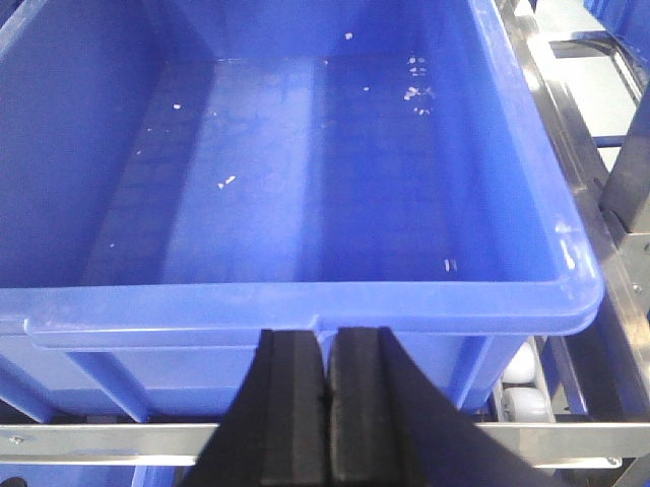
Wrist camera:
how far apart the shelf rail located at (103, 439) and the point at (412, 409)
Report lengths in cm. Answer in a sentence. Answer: Measured point to point, the shelf rail located at (103, 439) and the point at (412, 409) are 32.0 centimeters apart.
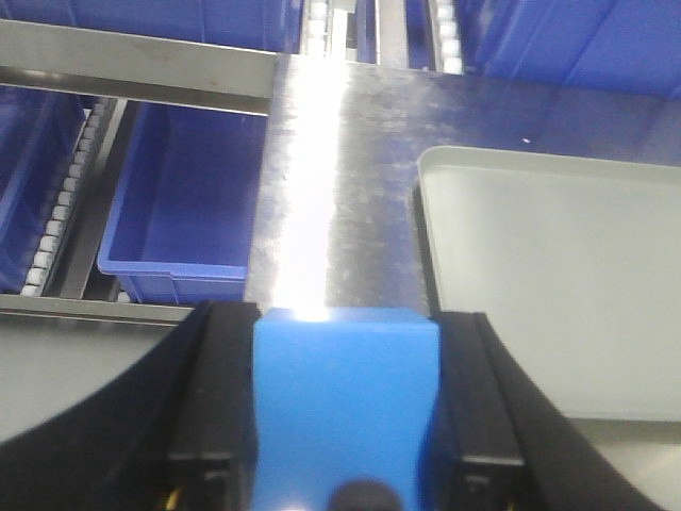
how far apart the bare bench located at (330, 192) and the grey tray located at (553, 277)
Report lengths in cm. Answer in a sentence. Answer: Measured point to point, the bare bench located at (330, 192) and the grey tray located at (553, 277) are 18.5 centimeters apart.
